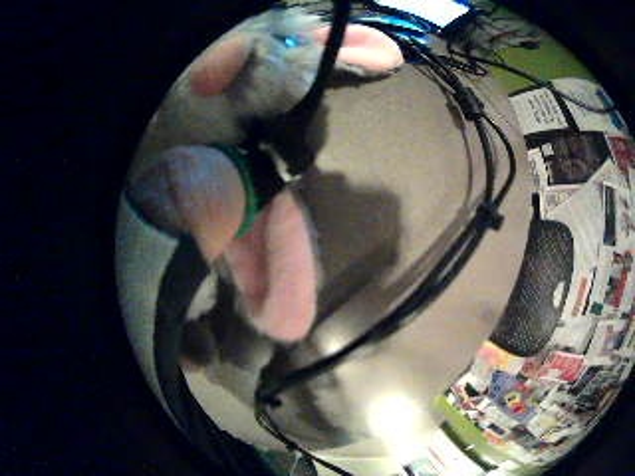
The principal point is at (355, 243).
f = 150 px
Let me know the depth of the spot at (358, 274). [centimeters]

4.6

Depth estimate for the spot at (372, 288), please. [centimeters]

4.7

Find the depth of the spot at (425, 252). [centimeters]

5.2

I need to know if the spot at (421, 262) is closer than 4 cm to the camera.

no

